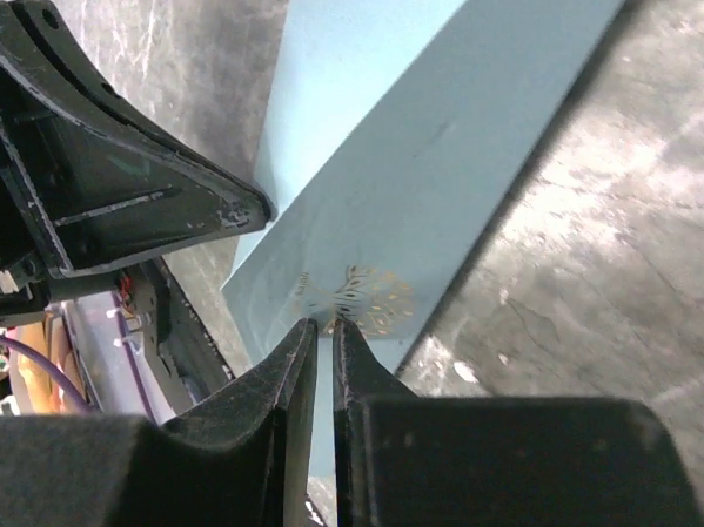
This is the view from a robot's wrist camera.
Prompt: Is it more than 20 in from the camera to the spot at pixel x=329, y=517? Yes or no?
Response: no

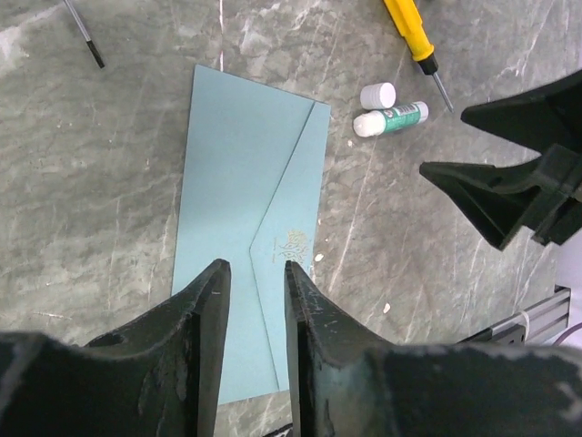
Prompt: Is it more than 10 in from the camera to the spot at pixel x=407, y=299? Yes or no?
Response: yes

